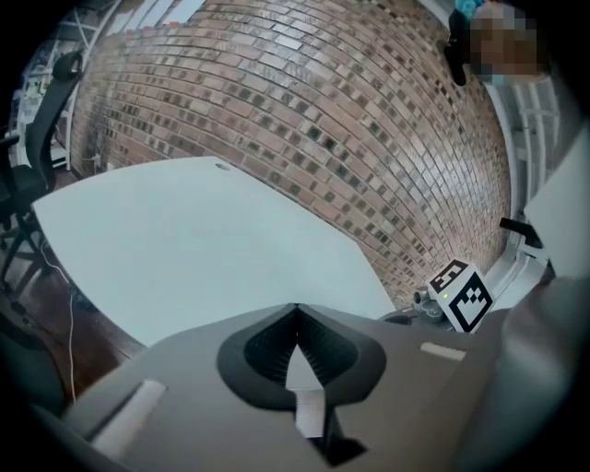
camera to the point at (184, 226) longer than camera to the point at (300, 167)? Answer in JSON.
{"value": false}
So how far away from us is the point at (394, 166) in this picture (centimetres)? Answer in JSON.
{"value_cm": 52.2}
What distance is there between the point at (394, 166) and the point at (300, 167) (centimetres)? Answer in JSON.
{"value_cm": 44.0}
